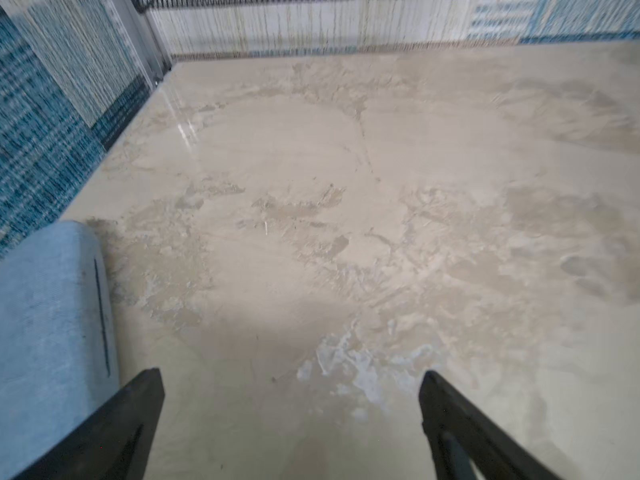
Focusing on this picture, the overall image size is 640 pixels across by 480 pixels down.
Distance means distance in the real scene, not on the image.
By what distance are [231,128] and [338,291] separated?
19.8cm

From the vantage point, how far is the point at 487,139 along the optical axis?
0.819 ft

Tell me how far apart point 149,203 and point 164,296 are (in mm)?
89

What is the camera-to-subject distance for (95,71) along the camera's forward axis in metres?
0.305

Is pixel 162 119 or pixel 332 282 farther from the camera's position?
pixel 162 119

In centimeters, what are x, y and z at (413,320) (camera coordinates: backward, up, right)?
(-16.6, -4.3, 5.3)

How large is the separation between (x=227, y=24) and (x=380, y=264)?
0.381 meters

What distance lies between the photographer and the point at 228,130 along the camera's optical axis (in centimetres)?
26.8

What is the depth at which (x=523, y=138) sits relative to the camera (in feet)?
0.815

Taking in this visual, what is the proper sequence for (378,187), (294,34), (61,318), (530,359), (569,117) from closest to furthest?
(61,318)
(530,359)
(378,187)
(569,117)
(294,34)

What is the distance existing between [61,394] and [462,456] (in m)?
0.159

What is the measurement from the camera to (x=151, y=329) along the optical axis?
0.160 meters

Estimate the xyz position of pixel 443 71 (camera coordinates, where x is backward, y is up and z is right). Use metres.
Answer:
(-0.313, 0.176, 0.135)

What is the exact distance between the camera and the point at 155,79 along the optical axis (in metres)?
0.394

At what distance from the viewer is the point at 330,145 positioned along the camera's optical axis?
0.251 metres

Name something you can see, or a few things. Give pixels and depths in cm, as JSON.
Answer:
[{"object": "blue-grey case", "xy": [40, 332], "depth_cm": 12.1}]

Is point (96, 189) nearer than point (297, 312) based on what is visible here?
No

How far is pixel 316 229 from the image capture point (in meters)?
0.200
